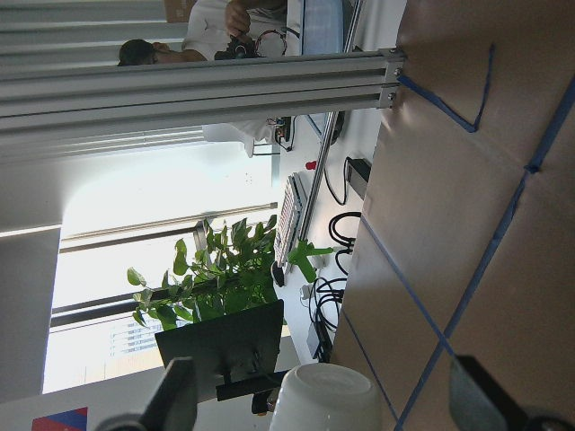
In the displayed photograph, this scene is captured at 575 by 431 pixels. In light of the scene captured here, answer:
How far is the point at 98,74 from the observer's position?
0.404m

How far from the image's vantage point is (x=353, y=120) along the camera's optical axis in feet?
2.693

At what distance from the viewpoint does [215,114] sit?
455 millimetres

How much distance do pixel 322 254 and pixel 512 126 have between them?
0.716 m

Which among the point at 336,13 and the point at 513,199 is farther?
the point at 336,13

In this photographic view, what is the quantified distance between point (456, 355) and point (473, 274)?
114mm

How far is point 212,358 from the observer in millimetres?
1116

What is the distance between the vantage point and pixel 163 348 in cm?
101.5

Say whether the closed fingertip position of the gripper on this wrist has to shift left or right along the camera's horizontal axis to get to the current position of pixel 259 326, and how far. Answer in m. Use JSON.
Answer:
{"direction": "left", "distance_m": 0.090}

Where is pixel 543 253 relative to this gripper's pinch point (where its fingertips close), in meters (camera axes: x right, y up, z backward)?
(0.202, 0.026, -0.191)

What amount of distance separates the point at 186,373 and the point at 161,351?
0.971m

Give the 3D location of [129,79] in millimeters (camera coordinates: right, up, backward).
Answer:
(-156, 133, -409)

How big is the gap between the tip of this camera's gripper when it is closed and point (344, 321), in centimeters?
69.3

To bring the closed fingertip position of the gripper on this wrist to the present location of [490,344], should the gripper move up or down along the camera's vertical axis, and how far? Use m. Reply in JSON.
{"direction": "down", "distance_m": 0.076}

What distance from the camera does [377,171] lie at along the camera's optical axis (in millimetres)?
600

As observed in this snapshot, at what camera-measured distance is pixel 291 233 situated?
4.219ft

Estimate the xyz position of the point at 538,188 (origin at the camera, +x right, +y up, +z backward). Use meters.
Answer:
(0.206, 0.023, -0.345)

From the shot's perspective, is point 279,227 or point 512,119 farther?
point 279,227

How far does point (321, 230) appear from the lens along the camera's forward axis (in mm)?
1119

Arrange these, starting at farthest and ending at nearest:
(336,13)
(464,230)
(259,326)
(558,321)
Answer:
(259,326) → (336,13) → (464,230) → (558,321)

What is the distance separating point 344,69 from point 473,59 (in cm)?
13.7

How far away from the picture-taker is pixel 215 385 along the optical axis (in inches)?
48.21

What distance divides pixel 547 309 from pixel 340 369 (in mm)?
236

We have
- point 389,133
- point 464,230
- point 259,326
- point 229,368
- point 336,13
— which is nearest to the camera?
point 464,230

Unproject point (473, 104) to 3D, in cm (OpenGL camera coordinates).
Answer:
(17.6, 10.6, -39.9)

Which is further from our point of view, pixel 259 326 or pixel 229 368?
pixel 229 368

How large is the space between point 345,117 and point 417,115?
0.378m
